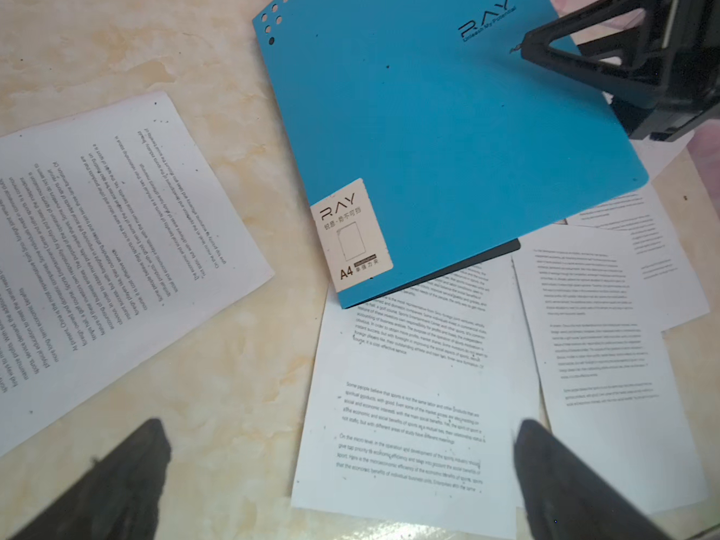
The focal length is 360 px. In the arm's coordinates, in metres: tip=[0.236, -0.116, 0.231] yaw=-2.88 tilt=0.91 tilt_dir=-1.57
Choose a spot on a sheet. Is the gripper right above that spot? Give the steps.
Sheet: pixel (39, 254)
Going straight down, the gripper lands at: (243, 415)
Error right in the image ≈ -0.162 m
Error up in the image ≈ 0.107 m
Image right, in the arm's axes = (cos(yaw), sin(yaw)) = (cos(-2.88), sin(-2.88)) = (-0.966, -0.259)
Image up, in the arm's axes = (-sin(yaw), cos(yaw)) = (0.259, -0.966)
Move = error right × image right + error up × image up = -0.162 × (-0.966, -0.259) + 0.107 × (0.259, -0.966) = (0.184, -0.061) m
New position = tip + move = (0.236, -0.116) + (0.184, -0.061) = (0.420, -0.177) m
Distance to move = √(0.184² + (-0.061)²) = 0.194 m
Lined up (within 0.02 m)? 0.194 ≥ 0.02, so no
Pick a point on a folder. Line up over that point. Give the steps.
Folder: pixel (454, 148)
Going straight down, the gripper lands at: (243, 415)
Error right in the image ≈ 0.131 m
Error up in the image ≈ 0.177 m
Image right, in the arm's axes = (cos(yaw), sin(yaw)) = (cos(-2.88), sin(-2.88)) = (-0.966, -0.259)
Image up, in the arm's axes = (-sin(yaw), cos(yaw)) = (0.259, -0.966)
Move = error right × image right + error up × image up = 0.131 × (-0.966, -0.259) + 0.177 × (0.259, -0.966) = (-0.081, -0.205) m
New position = tip + move = (0.236, -0.116) + (-0.081, -0.205) = (0.155, -0.321) m
Distance to move = √((-0.081)² + (-0.205)²) = 0.220 m
Lined up to begin with (within 0.02 m)? 0.220 ≥ 0.02, so no
